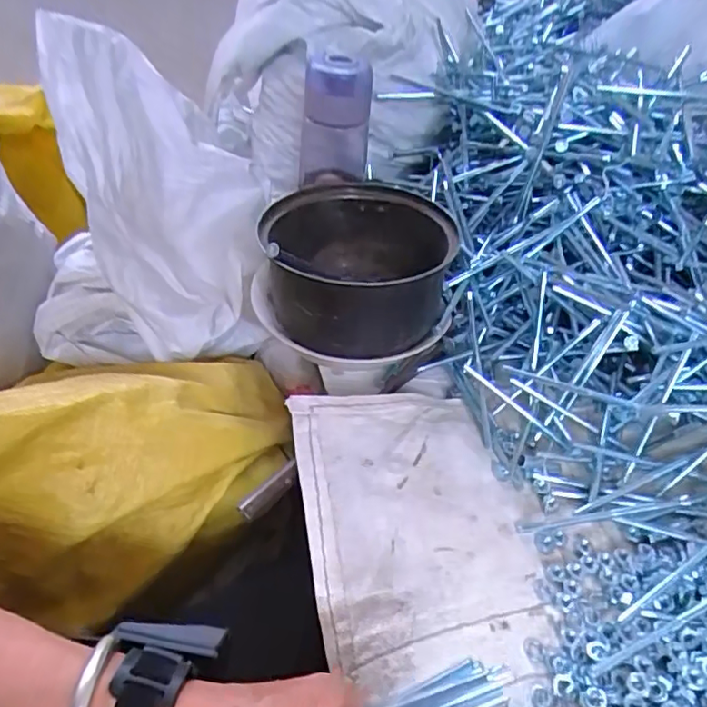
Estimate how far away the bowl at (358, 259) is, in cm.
53.0
